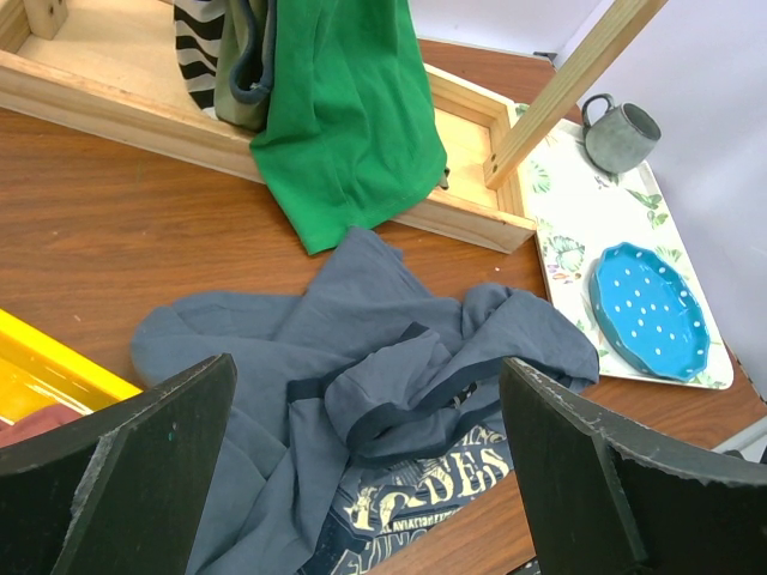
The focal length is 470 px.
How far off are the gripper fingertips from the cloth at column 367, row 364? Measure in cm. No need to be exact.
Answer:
About 20cm.
